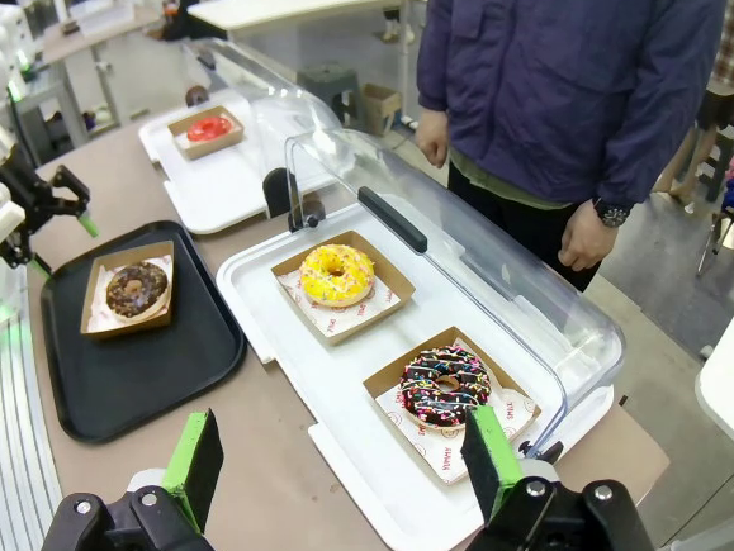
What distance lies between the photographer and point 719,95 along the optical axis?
131.7 centimetres

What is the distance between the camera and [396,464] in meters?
0.436

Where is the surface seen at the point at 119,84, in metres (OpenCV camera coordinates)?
(-1.437, -1.119, 2.273)

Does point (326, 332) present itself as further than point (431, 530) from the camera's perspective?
Yes

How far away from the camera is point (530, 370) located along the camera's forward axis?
0.488 meters

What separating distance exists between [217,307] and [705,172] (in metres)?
2.308

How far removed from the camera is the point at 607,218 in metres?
0.528

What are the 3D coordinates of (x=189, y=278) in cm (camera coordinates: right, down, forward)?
(-25.9, 0.3, 64.3)

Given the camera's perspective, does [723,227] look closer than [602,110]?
No

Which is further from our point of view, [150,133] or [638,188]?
[150,133]

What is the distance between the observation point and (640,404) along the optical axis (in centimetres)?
124.1

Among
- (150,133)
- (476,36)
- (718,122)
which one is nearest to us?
(476,36)

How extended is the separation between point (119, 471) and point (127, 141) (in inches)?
30.93

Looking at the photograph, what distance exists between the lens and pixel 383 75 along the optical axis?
98.05 inches

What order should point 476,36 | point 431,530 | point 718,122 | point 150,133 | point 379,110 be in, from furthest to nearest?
1. point 379,110
2. point 718,122
3. point 150,133
4. point 476,36
5. point 431,530

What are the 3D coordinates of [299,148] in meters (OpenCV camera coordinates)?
(-0.088, -0.166, 0.585)

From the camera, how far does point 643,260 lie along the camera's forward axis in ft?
5.364

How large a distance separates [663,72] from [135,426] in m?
0.735

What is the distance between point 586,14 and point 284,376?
543 millimetres

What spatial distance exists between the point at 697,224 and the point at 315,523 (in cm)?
206.4

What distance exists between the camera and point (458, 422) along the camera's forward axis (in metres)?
0.439

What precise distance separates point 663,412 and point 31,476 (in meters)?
1.571

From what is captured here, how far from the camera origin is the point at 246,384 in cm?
54.2
